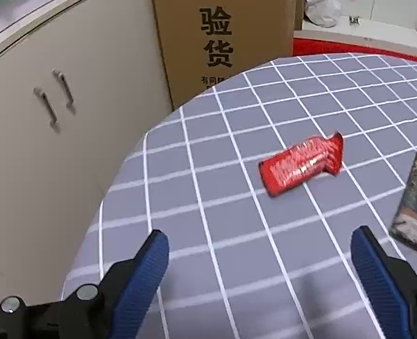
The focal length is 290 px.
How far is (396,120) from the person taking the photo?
0.241 m

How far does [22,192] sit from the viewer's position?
22.10 inches

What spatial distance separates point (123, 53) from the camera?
0.825 metres

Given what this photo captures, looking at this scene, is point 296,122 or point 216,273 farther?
point 296,122

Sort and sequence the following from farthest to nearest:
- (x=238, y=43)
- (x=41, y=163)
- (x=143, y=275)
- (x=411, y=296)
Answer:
(x=238, y=43) > (x=41, y=163) > (x=143, y=275) > (x=411, y=296)

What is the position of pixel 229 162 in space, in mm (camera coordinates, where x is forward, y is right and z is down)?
(231, 17, -6)

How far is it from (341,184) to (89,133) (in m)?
0.718

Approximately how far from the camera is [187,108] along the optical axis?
28.6 cm

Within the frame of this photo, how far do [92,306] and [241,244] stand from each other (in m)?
0.123

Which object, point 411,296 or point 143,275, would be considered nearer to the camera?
point 411,296

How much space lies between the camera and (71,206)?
73.6cm

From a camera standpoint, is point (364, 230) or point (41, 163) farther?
point (41, 163)

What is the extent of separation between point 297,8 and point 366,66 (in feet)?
3.158

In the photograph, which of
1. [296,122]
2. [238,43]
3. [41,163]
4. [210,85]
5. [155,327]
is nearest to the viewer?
[155,327]

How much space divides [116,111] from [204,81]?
0.352m

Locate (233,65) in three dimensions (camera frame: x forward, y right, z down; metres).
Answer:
(0.956, 0.079, -0.355)

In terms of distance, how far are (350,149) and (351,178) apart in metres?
0.032

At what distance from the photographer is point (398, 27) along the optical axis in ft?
3.762

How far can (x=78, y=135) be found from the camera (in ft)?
2.365

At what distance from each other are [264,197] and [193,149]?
7.6 cm

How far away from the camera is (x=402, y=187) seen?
18.9cm

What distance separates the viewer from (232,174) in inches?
8.77

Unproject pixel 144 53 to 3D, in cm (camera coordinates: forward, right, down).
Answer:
(92.6, -23.1, -38.7)
